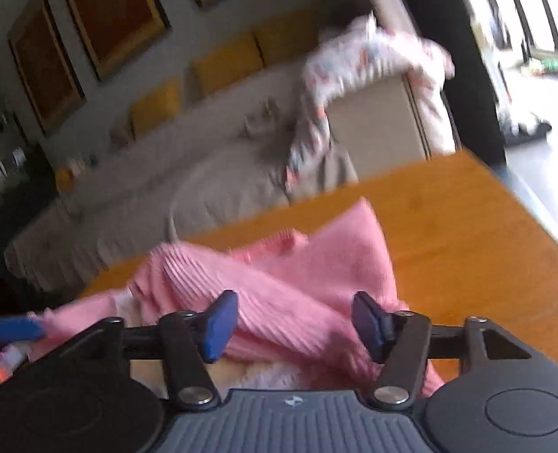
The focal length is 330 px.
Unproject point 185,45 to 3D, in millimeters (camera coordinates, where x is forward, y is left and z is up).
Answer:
(1629, 540, 1021)

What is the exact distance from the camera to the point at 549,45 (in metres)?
2.054

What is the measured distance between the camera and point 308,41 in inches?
53.26

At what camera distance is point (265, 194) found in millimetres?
964

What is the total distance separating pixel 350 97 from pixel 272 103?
0.635 m

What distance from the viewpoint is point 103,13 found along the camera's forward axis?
1617 millimetres

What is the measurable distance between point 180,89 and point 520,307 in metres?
1.950

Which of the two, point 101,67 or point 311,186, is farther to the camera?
point 101,67

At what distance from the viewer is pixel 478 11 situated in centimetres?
245.0

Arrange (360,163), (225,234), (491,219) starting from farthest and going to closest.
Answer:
1. (360,163)
2. (225,234)
3. (491,219)

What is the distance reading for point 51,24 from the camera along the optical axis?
67.33 inches

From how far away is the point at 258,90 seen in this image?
1458 mm

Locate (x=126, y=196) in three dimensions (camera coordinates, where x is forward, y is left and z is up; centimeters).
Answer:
(189.8, 94.6, 18.4)

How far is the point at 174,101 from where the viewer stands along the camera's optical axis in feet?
5.722

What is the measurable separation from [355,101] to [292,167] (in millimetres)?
243

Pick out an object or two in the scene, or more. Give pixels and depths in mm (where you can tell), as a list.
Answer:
- orange table (490, 239): 201 mm
- beige sofa (223, 185): 1048 mm
- floral cloth (361, 61): 697 mm
- pink ribbed garment (290, 270)

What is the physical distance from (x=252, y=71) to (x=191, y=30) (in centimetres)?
48.3

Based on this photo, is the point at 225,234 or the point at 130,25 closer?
the point at 225,234
